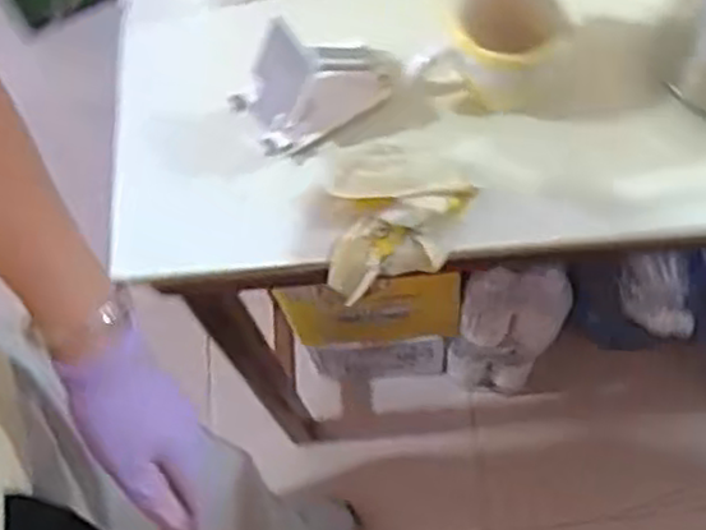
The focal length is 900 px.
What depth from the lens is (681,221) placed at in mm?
682

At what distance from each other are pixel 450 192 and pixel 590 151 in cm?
12.6

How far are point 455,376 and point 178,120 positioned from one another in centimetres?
75.4

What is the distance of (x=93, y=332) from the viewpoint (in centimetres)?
50.7

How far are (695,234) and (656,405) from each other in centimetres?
72.6

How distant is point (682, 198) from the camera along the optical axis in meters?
0.685

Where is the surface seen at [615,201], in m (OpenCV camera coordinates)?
(0.207, -0.050, 0.697)

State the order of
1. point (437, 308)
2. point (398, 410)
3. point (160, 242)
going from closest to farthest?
point (160, 242), point (437, 308), point (398, 410)

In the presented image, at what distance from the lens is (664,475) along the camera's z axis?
1302 mm

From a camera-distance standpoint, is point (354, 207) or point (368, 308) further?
point (368, 308)

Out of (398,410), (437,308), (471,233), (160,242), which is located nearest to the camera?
(471,233)

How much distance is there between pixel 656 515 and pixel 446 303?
498mm

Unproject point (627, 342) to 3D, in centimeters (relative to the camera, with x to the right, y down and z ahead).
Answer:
(40.5, 11.5, 130.8)

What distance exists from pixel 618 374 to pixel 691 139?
28.60 inches

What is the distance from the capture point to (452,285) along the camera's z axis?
0.999 meters

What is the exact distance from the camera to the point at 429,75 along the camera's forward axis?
28.12 inches

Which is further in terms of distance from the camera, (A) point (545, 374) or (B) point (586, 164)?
(A) point (545, 374)

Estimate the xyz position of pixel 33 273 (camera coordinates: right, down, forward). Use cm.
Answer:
(-17.4, 0.5, 50.3)

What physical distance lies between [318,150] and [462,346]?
0.559m

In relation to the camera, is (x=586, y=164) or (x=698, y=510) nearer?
(x=586, y=164)

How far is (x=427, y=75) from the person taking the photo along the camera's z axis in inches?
28.07

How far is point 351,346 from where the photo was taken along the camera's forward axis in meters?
1.265

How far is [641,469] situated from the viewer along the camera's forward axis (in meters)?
1.310
